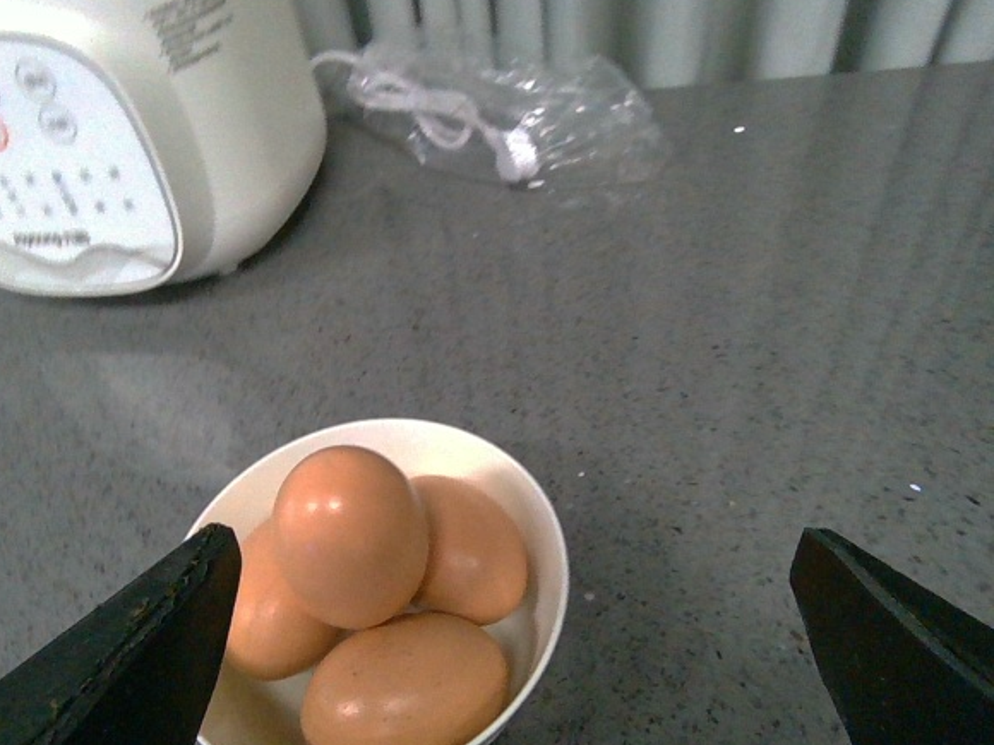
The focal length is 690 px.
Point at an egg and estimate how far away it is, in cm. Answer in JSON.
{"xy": [408, 685], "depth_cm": 17.3}
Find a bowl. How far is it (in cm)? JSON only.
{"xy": [252, 718], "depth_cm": 19.2}
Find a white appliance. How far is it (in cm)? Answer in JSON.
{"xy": [112, 132], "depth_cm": 30.6}
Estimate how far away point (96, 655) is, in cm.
7.1
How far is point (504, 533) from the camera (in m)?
0.210
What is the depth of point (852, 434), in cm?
26.9
